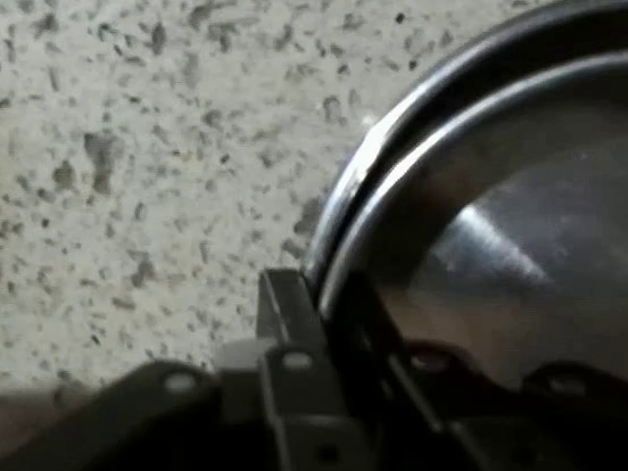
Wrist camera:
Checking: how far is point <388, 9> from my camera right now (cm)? 18.5 centimeters
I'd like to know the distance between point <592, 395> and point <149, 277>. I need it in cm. 10.3 centimeters
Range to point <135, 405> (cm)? 11.2 centimeters
